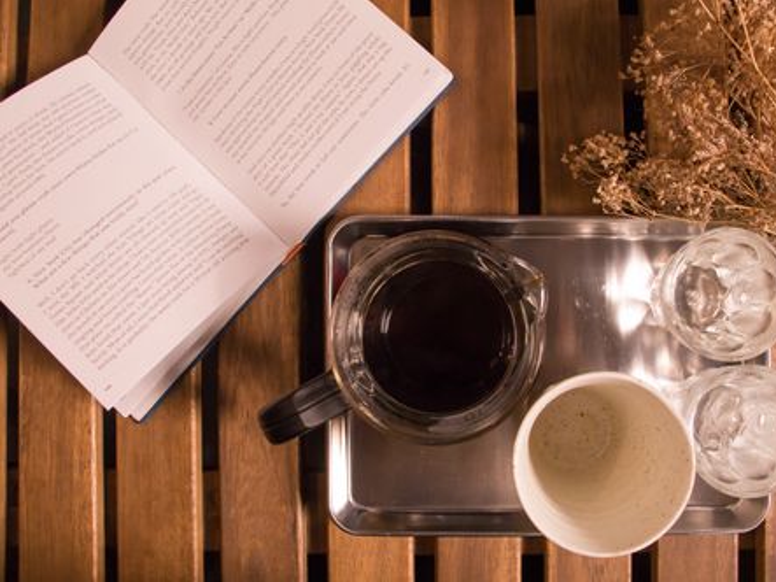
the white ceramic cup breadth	8.2 cm
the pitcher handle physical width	1.9 cm
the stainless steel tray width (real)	23.4 cm
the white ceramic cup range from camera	58.3 cm
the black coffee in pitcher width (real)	7.4 cm
